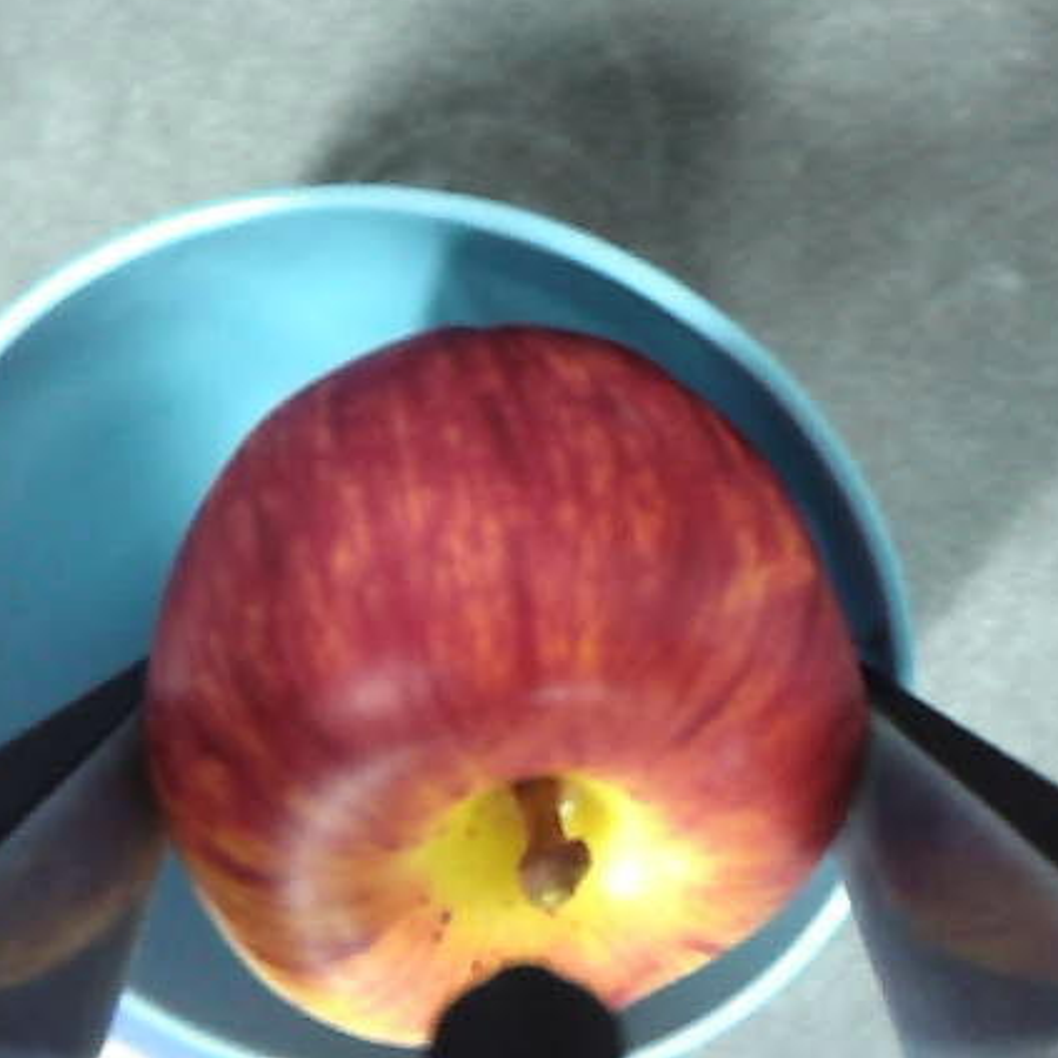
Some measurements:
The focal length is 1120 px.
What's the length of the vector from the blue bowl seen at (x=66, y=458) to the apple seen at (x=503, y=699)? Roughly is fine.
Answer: 10 cm.
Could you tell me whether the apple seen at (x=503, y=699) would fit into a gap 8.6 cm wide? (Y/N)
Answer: Y.
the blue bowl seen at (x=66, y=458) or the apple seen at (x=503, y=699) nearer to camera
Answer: The apple.
